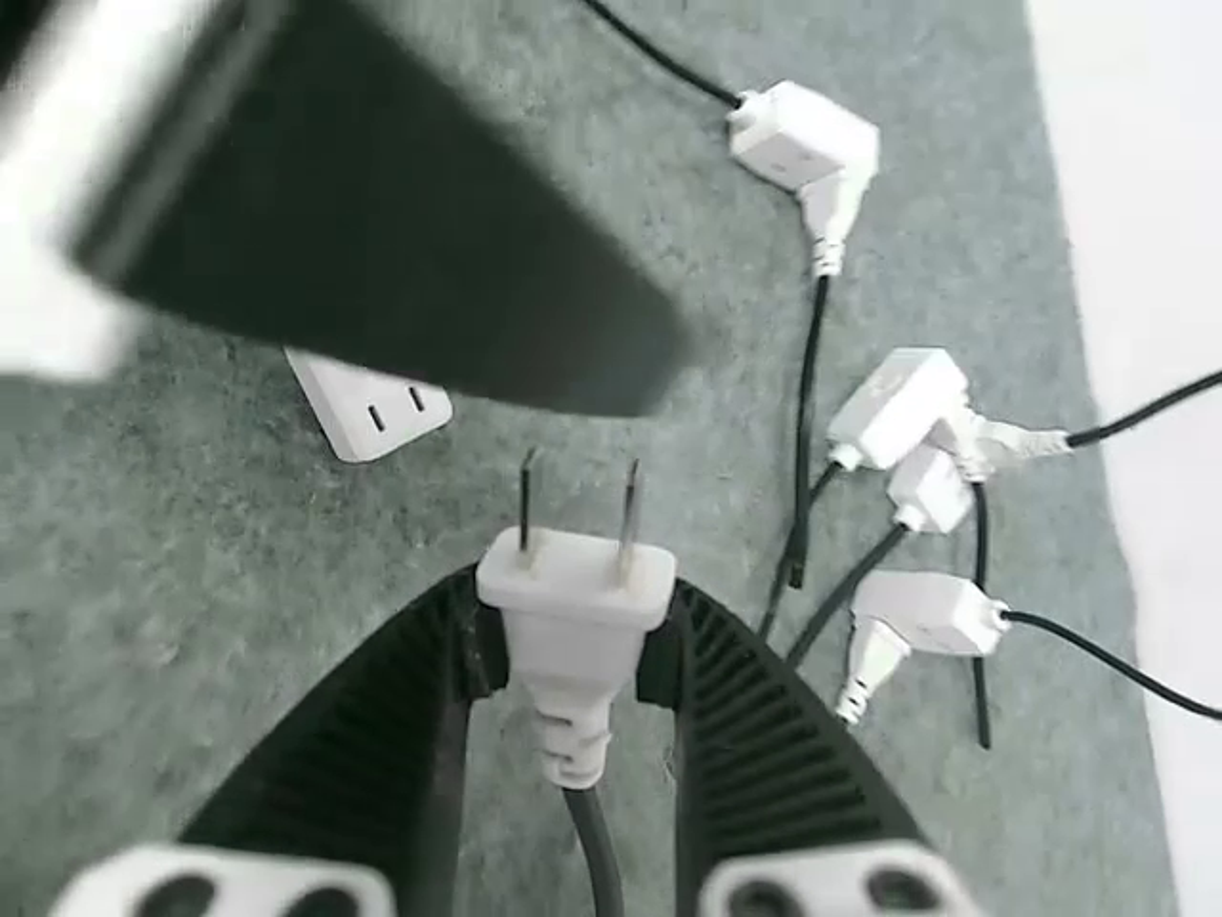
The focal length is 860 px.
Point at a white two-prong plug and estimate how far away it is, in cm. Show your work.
Position in the image: (579, 600)
Edge pixels: (476, 576), (643, 643)
Span in the image = √((643 - 476)² + (643 - 576)²) = 180 px
True span ≈ 2.4 cm
Distance from the camera = focal length × true span / span in the image = 860 × 2.4 / 180 = 11.5 cm
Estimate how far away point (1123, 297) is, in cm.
42.6
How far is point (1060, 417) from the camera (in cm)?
43.0
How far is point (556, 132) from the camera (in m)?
0.277
